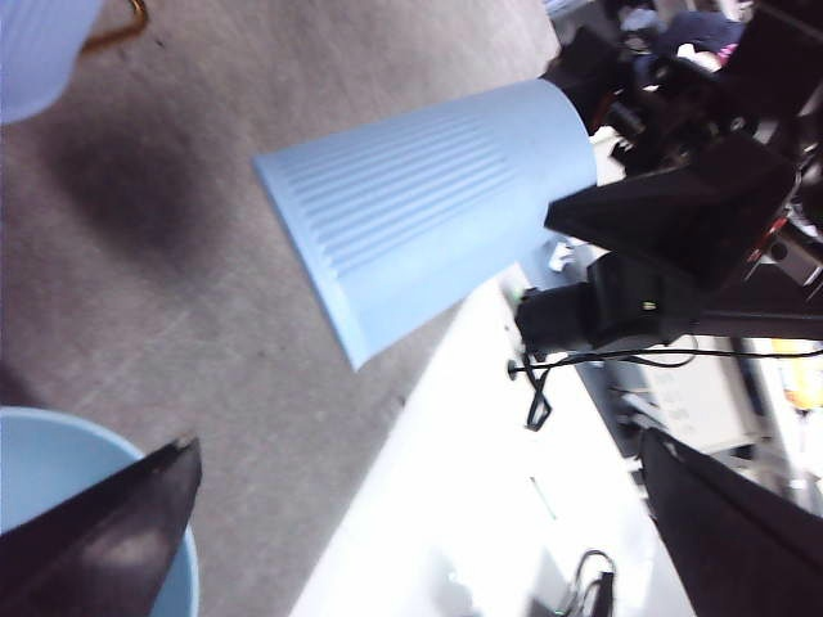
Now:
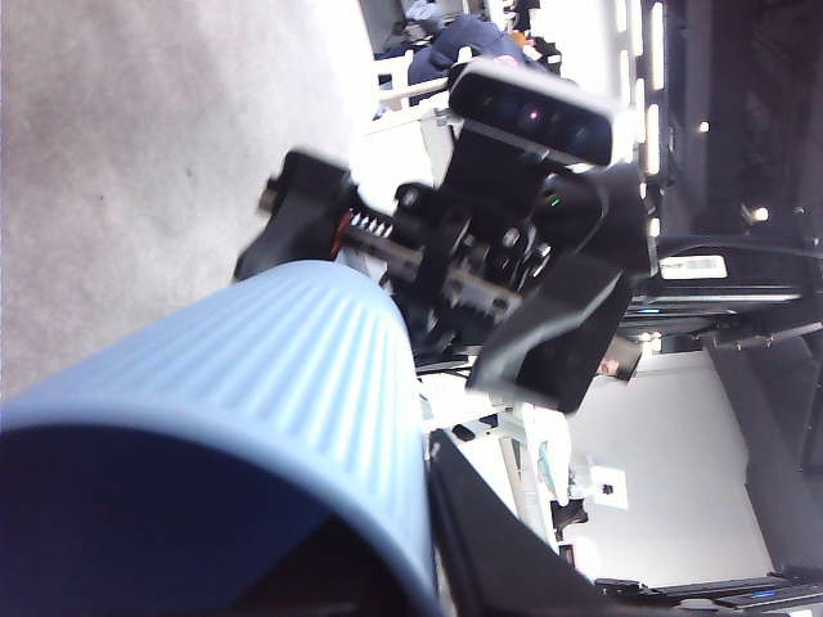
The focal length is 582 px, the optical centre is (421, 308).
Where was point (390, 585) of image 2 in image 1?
on the gripper
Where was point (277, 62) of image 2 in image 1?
[458, 77]
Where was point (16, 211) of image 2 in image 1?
[242, 203]
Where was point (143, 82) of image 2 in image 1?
[337, 103]
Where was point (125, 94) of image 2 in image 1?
[323, 113]
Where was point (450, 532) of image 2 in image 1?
on the gripper
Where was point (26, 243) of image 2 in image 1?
[249, 227]
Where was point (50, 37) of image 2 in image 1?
[263, 74]
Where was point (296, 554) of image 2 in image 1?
on the gripper
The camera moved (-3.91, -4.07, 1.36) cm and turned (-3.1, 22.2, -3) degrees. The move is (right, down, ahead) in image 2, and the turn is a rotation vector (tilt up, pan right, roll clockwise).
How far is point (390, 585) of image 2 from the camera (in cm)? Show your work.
Same point in image 1: it moves with the camera, so can't triangulate
Estimated depth: about 7.5 cm
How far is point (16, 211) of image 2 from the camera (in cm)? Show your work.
Same point in image 1: (242, 203)
Lens distortion: small
With the camera's turn undone = (242, 203) rotated by (3.1, -22.2, 3) degrees = (-51, 122)
Shift in y = 122 - 211 = -89 px
Pixels from centre = 122 - 308 = -186 px
Depth = (focal length * move down - pixels from centre * move ahead) / shift = (582 * (-4.07) - (-186) * 1.36) / (-89) = (-2368.74 - (-252.96)) / (-89) = -2115.78 / (-89) = 23.8 cm
